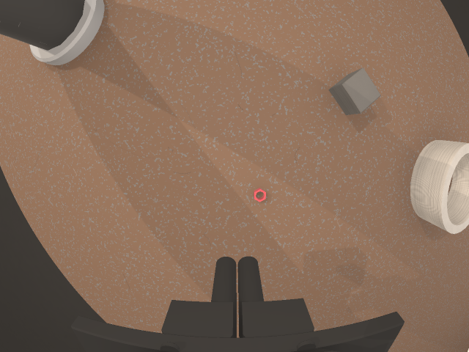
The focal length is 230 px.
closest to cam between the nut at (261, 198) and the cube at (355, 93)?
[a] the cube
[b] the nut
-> [a] the cube
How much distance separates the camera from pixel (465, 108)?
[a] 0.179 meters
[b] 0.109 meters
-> [a] 0.179 meters
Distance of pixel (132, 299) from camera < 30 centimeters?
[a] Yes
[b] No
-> [a] Yes
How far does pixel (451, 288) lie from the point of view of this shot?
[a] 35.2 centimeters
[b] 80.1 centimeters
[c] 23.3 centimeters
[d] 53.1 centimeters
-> [c] 23.3 centimeters
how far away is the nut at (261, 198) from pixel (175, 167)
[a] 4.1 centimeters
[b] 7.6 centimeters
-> [b] 7.6 centimeters
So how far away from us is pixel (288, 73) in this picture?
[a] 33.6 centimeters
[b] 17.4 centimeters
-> [b] 17.4 centimeters
